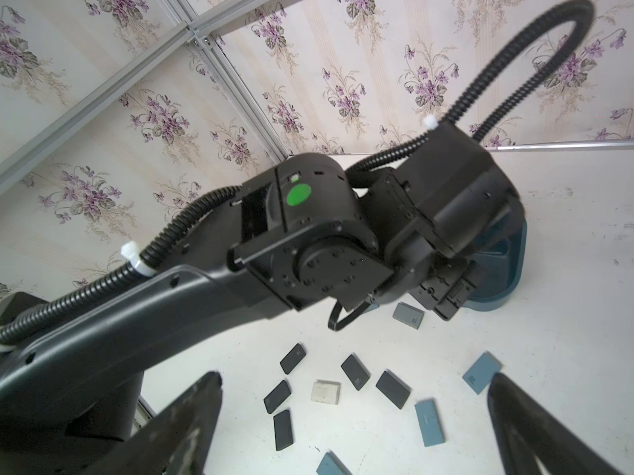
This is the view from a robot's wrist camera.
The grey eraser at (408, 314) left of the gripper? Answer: No.
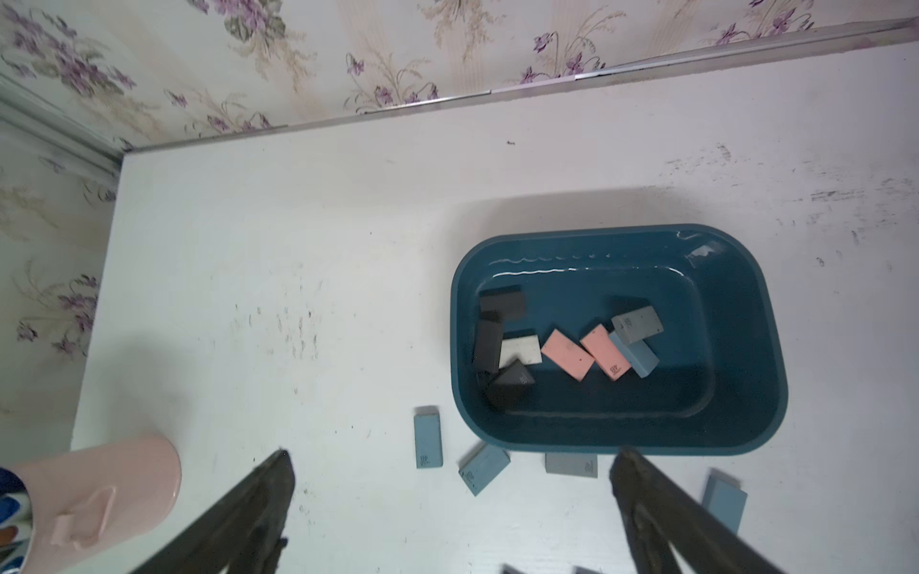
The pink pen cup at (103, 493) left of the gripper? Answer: Yes.
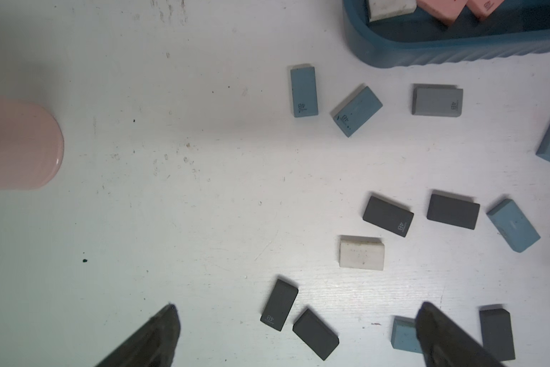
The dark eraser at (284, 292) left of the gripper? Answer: Yes.
